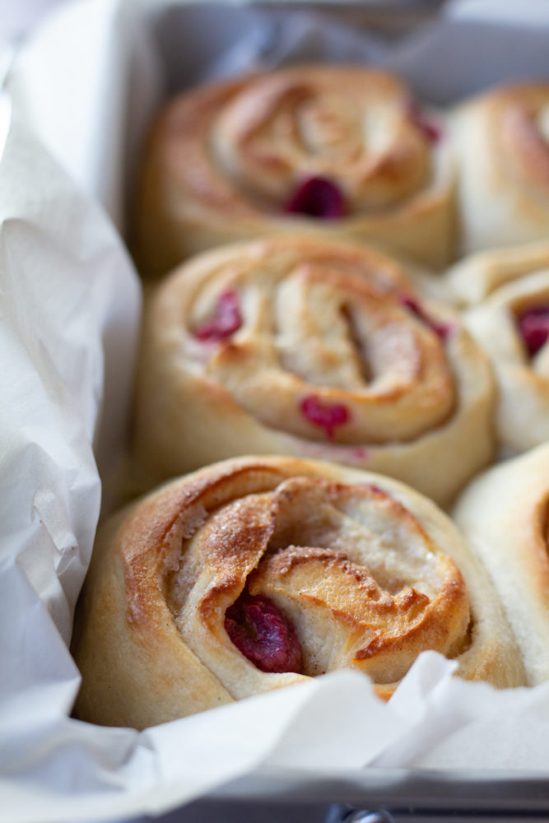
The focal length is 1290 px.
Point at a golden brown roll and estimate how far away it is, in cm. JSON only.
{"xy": [277, 592], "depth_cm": 24.4}
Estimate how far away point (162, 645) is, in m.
0.24
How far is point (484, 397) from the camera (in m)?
0.31
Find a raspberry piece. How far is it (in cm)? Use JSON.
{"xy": [263, 634], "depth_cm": 24.2}
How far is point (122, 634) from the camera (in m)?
0.24
